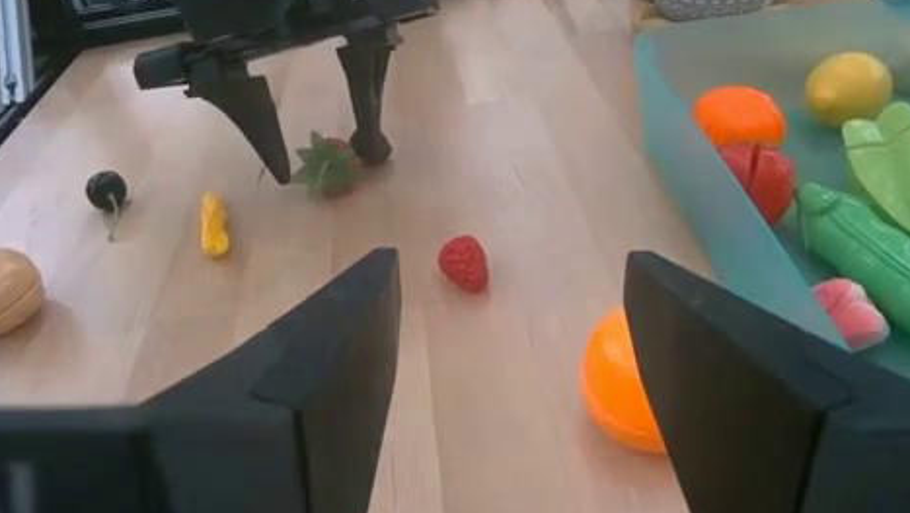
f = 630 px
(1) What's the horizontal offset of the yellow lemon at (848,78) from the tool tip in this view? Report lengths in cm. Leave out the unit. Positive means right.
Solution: 21.0
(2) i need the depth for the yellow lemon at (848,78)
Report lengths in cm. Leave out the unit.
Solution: 35.5
